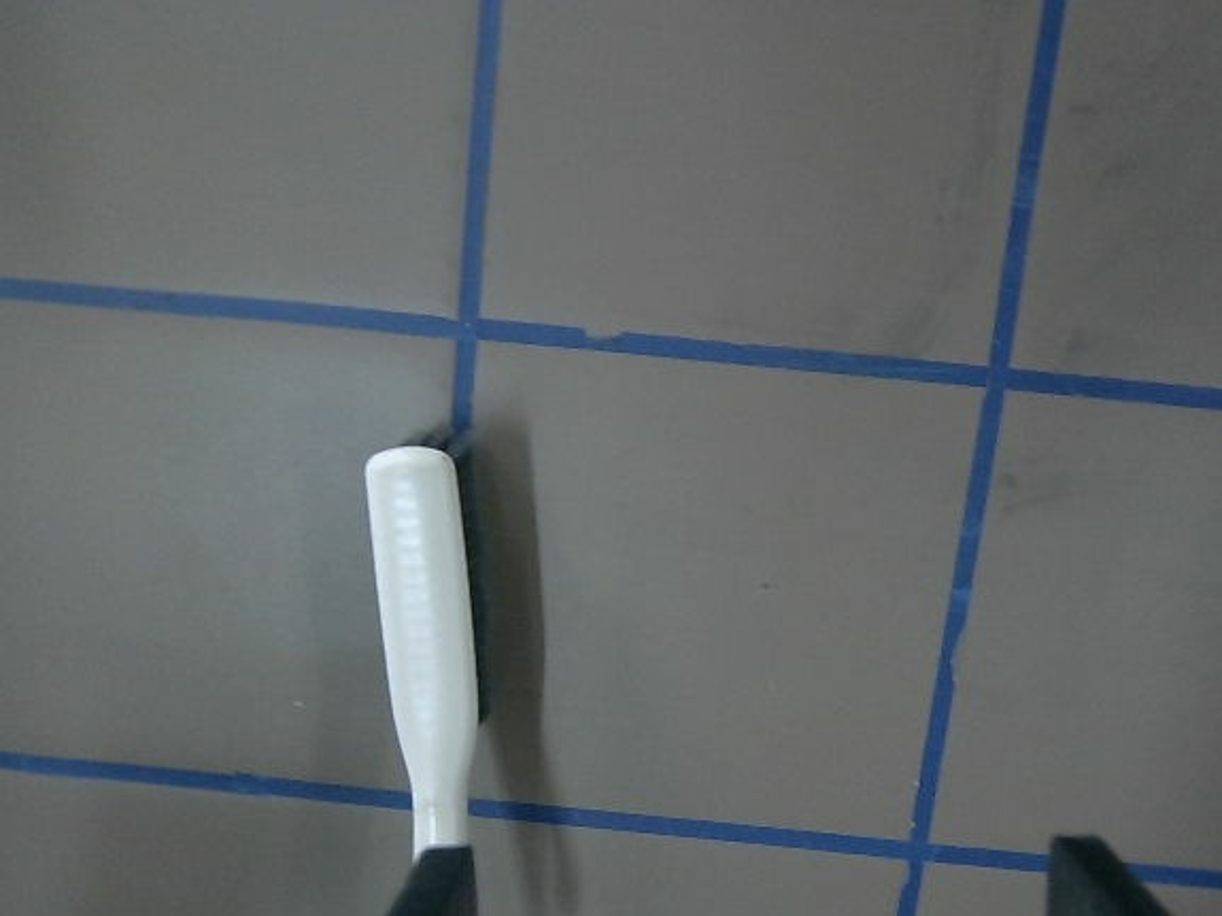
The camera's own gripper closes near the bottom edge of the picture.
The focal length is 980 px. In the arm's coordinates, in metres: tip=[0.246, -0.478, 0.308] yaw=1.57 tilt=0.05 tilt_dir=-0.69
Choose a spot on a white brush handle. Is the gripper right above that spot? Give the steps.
White brush handle: at (413, 479)
Where the gripper would land: (731, 548)
Error right in the picture ~ -0.133 m
Error up in the picture ~ 0.040 m
Picture right, in the arm's axes = (cos(yaw), sin(yaw)) = (cos(1.57), sin(1.57)) = (0.001, 1.000)
Picture up, in the arm's axes = (-sin(yaw), cos(yaw)) = (-1.000, 0.001)
Move = error right * picture right + error up * picture up = -0.133 * (0.001, 1.000) + 0.040 * (-1.000, 0.001) = (-0.040, -0.133) m
New position = tip + move = (0.246, -0.478) + (-0.040, -0.133) = (0.206, -0.611) m
Distance to move = sqrt((-0.040)**2 + (-0.133)**2) = 0.139 m
Lined up (within 0.02 m)? 0.139 >= 0.02, so no
